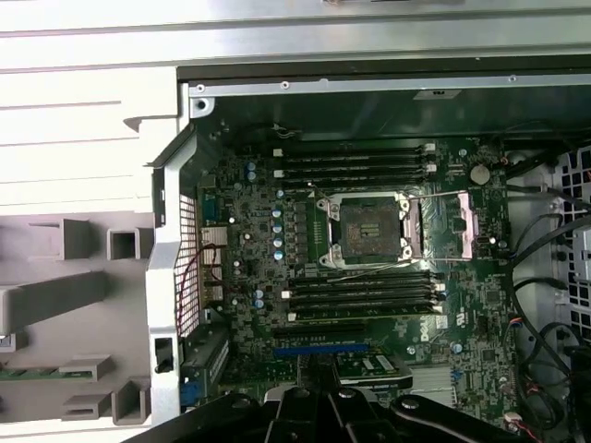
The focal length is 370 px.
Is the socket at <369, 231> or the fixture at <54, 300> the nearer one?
fixture
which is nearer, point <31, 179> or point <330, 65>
point <330, 65>
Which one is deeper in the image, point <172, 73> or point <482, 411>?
point <482, 411>
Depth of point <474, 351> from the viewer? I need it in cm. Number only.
36.3
